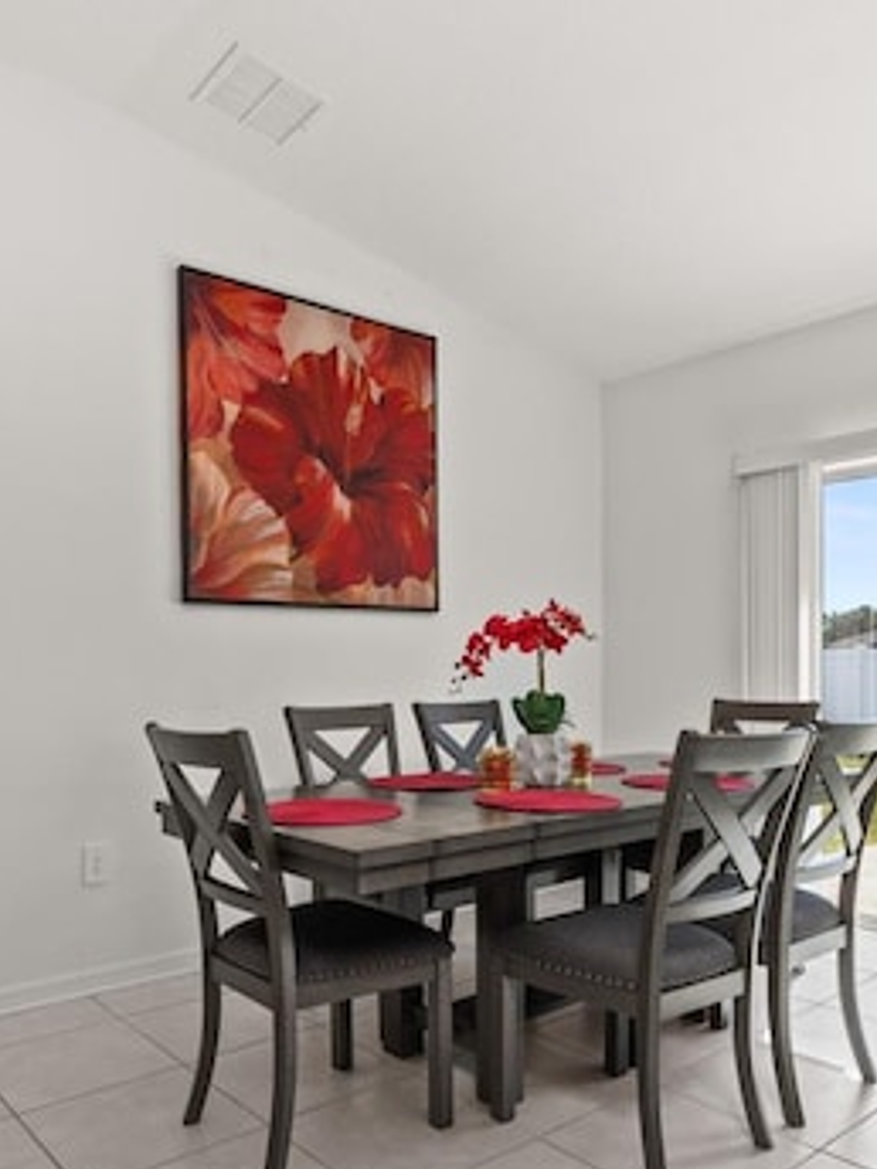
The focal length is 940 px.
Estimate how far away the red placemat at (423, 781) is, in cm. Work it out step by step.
Endpoints: (369, 781), (477, 781)
Physical span ~ 32.2 cm
Apparent span = 477 - 369 = 108 px
Depth = focal length * physical span / apparent span = 940 * 32.2 / 108 = 280.3 cm
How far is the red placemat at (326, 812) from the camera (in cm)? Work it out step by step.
Endpoints: (268, 812), (401, 812)
Physical span ~ 32.1 cm
Apparent span = 401 - 268 = 133 px
Depth = focal length * physical span / apparent span = 940 * 32.1 / 133 = 226.9 cm
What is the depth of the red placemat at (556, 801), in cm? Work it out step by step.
Endpoints: (474, 800), (620, 803)
Physical span ~ 37.3 cm
Apparent span = sqrt((620 - 474)**2 + (803 - 800)**2) = 146 px
Depth = focal length * physical span / apparent span = 940 * 37.3 / 146 = 240.2 cm
